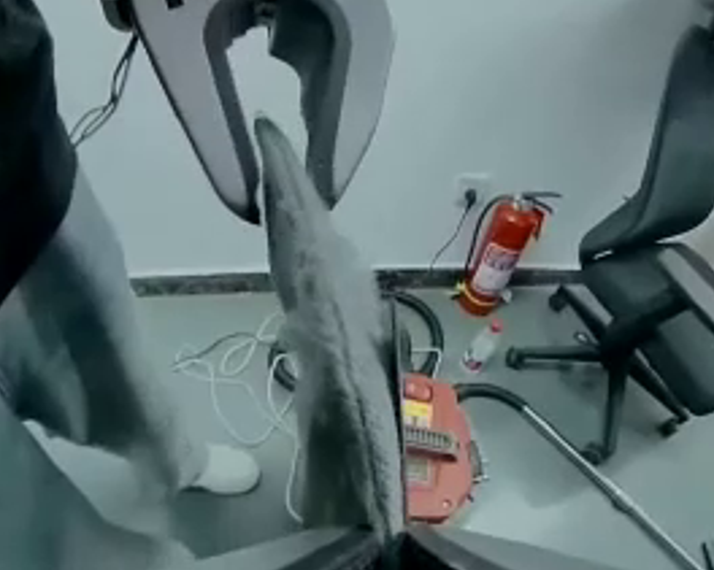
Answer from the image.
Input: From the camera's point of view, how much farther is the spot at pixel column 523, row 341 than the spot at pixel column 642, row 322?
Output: 0.538 metres
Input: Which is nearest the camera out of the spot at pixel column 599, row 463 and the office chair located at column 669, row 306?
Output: The office chair located at column 669, row 306
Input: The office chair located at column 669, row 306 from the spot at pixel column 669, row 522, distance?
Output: 0.793 metres
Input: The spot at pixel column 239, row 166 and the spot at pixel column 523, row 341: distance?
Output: 1.364 metres
